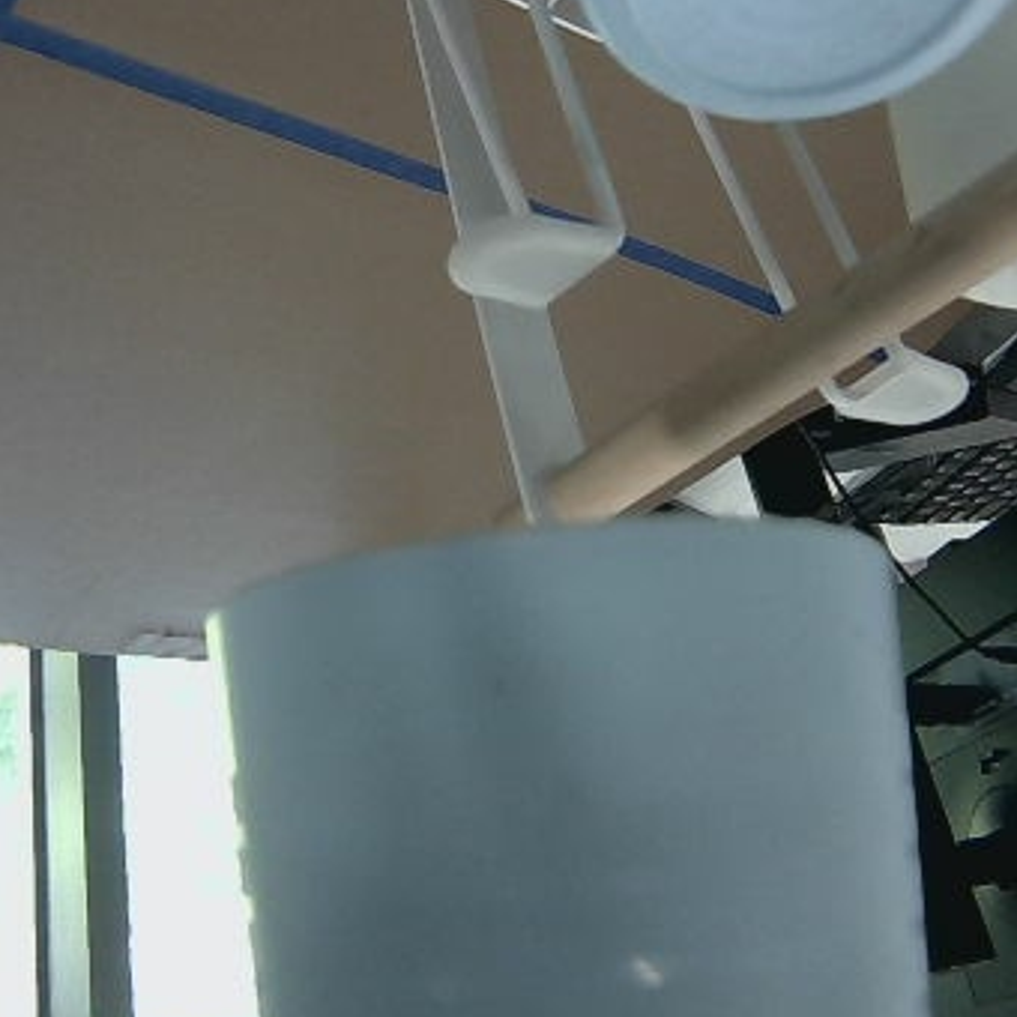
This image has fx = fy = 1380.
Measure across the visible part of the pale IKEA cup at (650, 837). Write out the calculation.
Real span ≈ 6.3 cm
Edges: (244, 867), (913, 819)
Span in the image = √((913 − 244)² + (867 − 819)²) = 671 px
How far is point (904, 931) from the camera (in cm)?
12.7
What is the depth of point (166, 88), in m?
0.387
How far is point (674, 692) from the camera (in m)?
0.114
